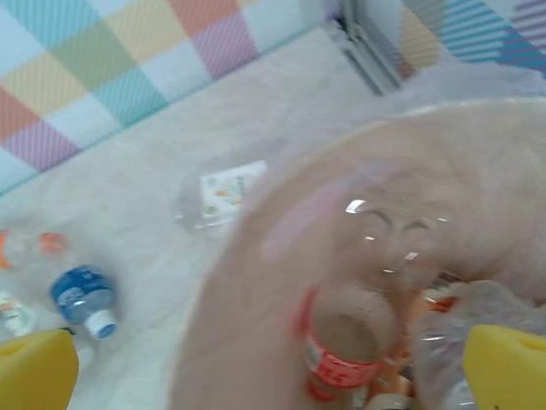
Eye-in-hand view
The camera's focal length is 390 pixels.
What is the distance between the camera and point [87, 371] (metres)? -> Point [87, 371] sits about 0.488 metres away.
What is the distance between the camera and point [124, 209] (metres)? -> Point [124, 209] sits about 0.578 metres away.
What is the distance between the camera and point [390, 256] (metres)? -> Point [390, 256] sits about 0.271 metres away.
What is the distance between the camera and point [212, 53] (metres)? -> Point [212, 53] sits about 0.615 metres away.
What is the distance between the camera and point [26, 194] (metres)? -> Point [26, 194] sits about 0.645 metres away.
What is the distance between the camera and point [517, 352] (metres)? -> Point [517, 352] sits about 0.077 metres away.
